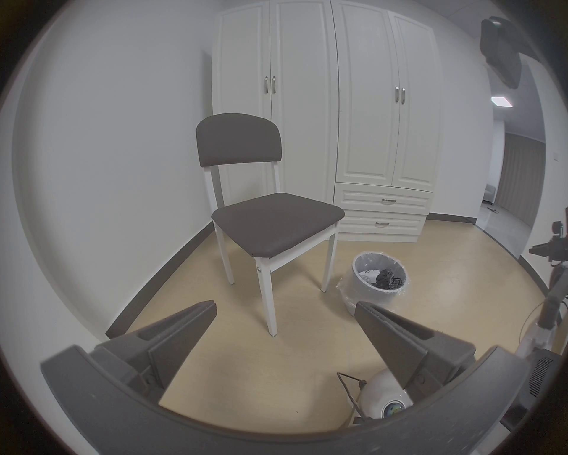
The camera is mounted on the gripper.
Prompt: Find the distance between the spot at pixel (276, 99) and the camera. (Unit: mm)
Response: approximately 742 millimeters

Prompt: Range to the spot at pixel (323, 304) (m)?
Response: approximately 0.67 meters

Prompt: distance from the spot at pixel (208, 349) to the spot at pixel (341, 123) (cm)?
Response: approximately 131 centimeters

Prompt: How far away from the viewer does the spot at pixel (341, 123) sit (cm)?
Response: approximately 77 centimeters

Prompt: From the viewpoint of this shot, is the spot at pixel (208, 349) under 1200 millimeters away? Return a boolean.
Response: true

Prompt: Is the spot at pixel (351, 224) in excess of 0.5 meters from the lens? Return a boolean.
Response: true

